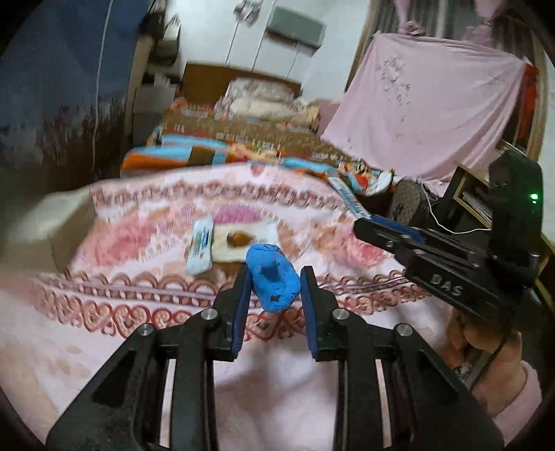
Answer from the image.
Camera-to-brown scrap range in metres? A rough figure will do. Digits only.
=> 0.19
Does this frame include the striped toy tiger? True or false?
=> false
Is there a white paper in view? True or false?
=> true
Compute the depth of the pink cloth seen at 434,121 in camera coordinates. Give it in metres. A rough figure will do. Digits only.
=> 0.96
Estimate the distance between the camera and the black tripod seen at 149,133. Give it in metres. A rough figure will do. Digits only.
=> black tripod not found
What is the depth value of the surface at 324,101 in metres? A rough figure will do. Digits only.
=> 2.01
How far is the pink flowered cover seen at 139,312 from me, looking through this camera in metres? A rough figure will do. Digits only.
=> 0.12
